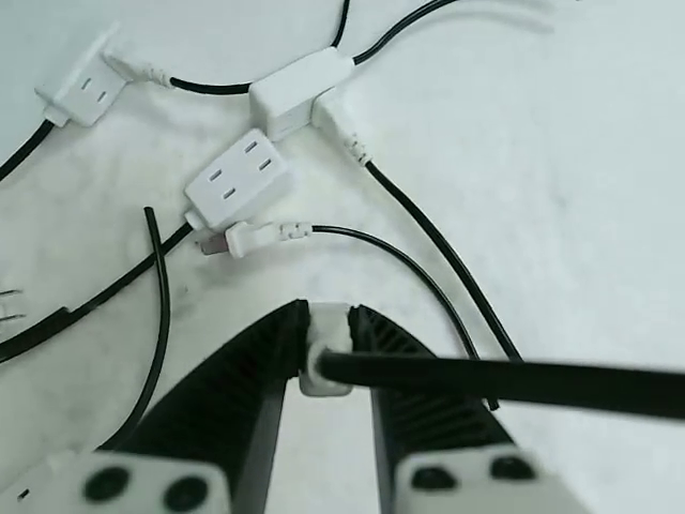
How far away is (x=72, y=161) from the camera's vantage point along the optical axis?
0.856 feet

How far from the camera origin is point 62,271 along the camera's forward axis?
9.73 inches

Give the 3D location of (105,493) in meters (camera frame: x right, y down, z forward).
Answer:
(-0.036, 0.034, 0.070)

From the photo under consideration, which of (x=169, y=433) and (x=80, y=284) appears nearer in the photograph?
(x=169, y=433)

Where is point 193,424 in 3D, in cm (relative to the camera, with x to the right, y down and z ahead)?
(-2.9, 3.1, 8.9)

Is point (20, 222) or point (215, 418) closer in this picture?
point (215, 418)

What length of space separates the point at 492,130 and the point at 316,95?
92 mm

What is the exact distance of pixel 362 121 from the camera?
10.00 inches

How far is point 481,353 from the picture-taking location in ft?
0.74

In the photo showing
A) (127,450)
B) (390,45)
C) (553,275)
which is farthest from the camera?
(390,45)

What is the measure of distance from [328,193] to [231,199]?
48 mm

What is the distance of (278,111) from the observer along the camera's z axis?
226 millimetres

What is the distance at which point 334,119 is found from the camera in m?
0.23

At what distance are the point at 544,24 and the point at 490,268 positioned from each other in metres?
0.14

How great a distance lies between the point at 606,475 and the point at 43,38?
373mm

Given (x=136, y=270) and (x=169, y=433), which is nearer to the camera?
(x=169, y=433)

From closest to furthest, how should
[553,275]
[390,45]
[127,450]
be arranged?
[127,450] < [553,275] < [390,45]

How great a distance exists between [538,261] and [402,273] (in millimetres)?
65

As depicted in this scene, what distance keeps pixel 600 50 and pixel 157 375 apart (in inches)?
10.90

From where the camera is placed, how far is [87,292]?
24.4cm

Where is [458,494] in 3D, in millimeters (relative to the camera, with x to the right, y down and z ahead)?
(16, 35, 73)

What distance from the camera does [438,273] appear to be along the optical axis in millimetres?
234

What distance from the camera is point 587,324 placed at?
22.4cm
